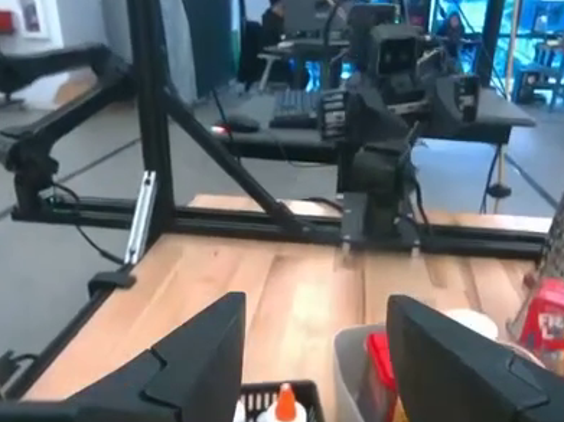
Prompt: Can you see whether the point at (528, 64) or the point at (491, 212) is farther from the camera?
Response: The point at (528, 64) is further away.

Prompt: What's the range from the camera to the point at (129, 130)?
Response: 4.48 m.

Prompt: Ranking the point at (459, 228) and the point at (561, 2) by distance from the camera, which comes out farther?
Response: The point at (561, 2) is the more distant one.

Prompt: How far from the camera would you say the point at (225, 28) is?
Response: Around 4.52 m.

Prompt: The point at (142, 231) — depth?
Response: 0.71 m or so.

